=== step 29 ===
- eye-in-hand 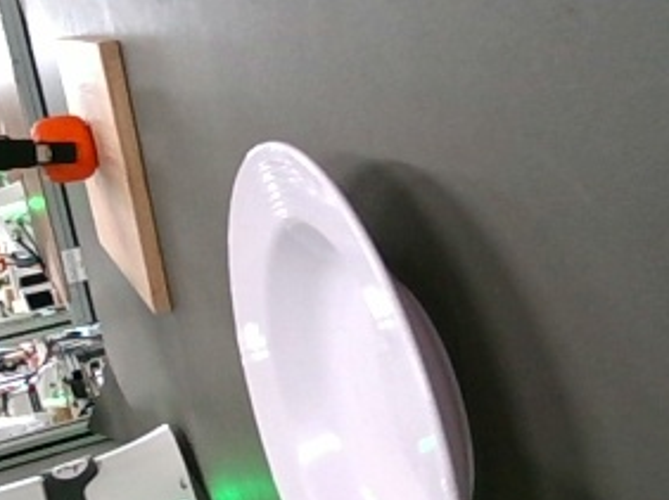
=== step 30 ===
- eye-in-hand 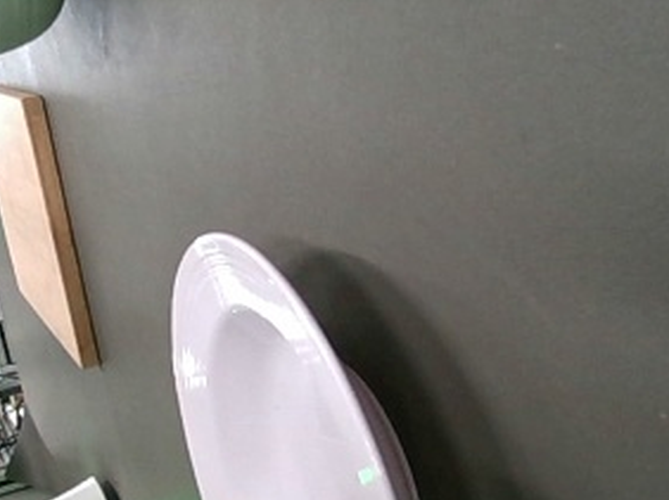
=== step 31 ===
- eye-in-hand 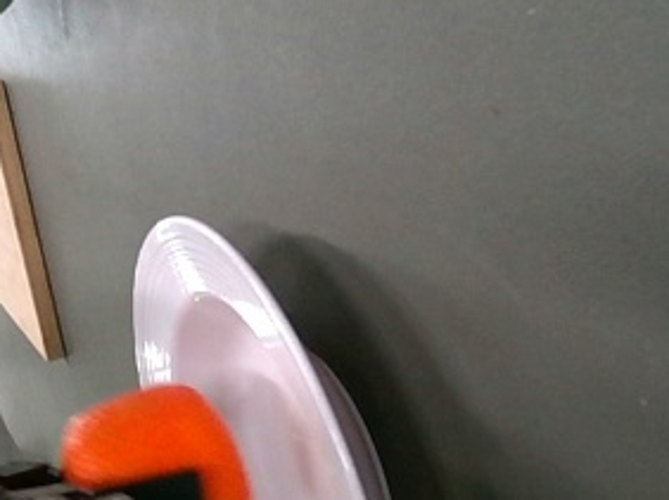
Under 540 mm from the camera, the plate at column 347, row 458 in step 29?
yes
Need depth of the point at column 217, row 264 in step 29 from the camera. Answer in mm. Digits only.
610
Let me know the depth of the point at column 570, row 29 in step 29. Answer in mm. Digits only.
216
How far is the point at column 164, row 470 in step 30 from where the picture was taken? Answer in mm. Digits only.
670
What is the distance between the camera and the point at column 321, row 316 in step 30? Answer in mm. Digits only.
351
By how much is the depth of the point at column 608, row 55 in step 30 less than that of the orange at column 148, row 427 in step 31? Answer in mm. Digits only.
129
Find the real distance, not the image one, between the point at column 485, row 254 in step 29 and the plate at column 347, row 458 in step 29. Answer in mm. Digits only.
156
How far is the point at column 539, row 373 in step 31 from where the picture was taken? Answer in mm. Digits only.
218
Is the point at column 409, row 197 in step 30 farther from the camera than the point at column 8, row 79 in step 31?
no
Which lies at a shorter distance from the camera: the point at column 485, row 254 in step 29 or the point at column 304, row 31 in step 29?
point at column 485, row 254 in step 29
